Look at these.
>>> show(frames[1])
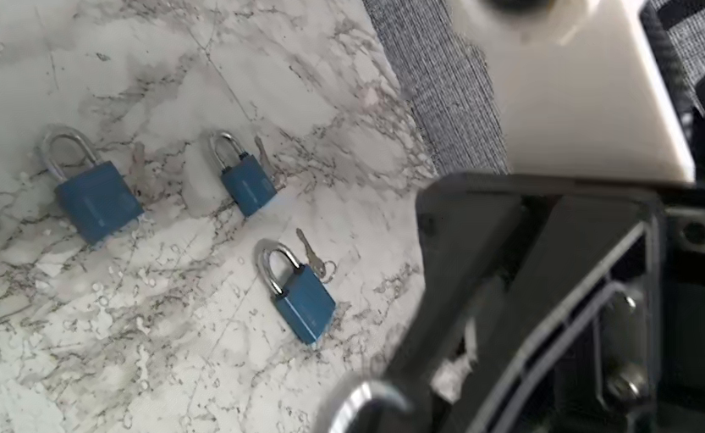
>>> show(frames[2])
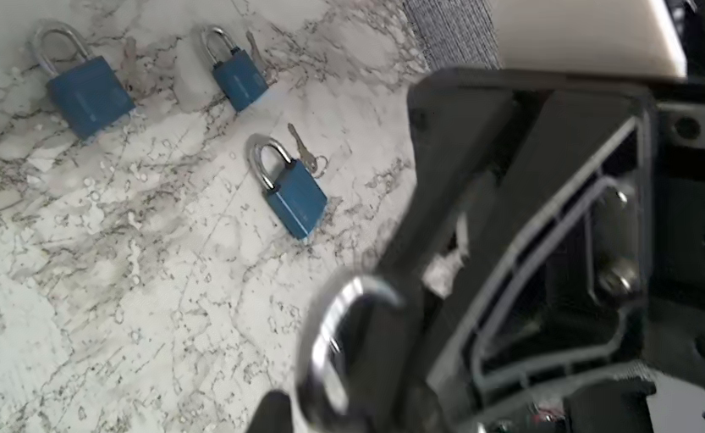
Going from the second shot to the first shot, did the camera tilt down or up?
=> up
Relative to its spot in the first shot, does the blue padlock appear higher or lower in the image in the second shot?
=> higher
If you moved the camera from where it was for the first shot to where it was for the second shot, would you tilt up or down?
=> down
